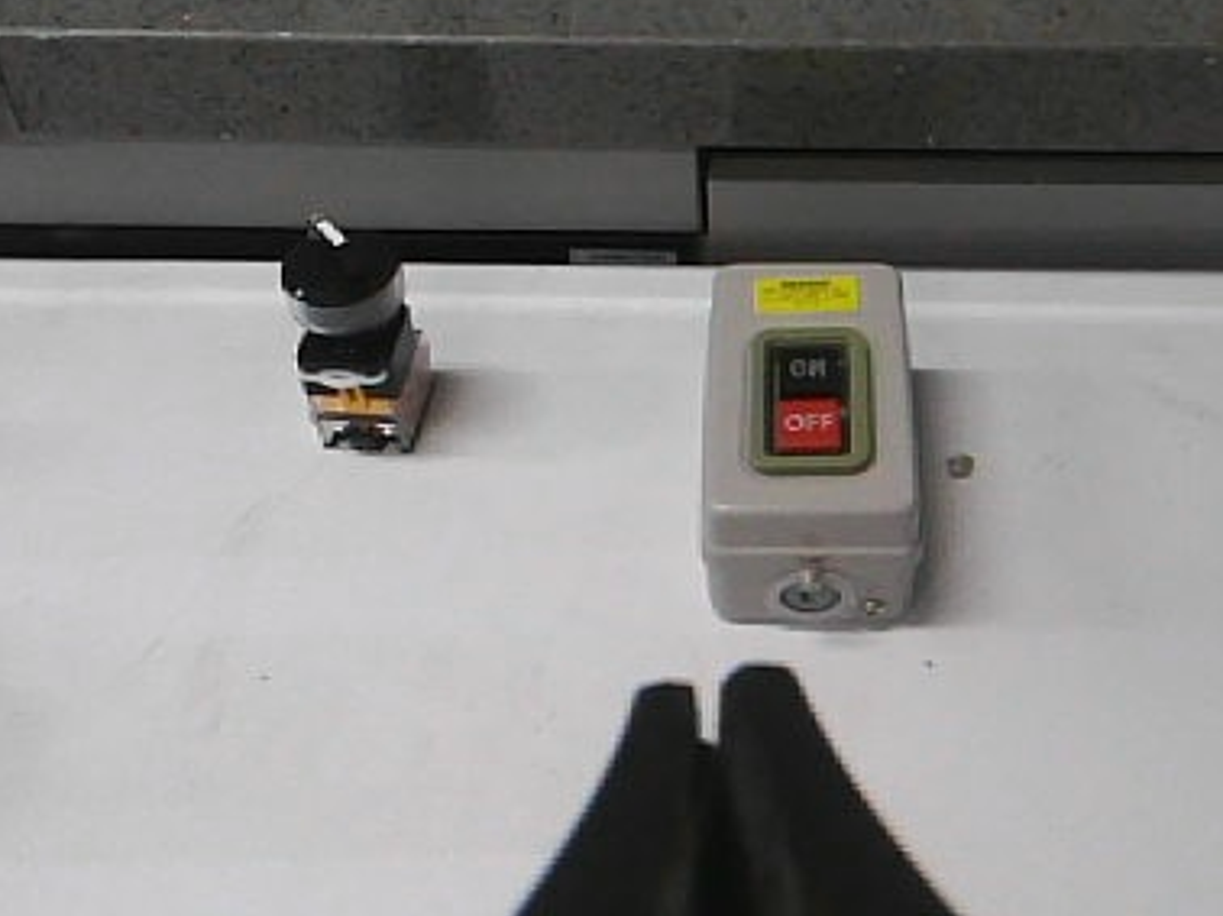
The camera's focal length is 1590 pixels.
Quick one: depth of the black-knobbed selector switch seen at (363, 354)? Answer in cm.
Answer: 46.7 cm
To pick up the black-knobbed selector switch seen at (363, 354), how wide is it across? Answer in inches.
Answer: 1.3 in
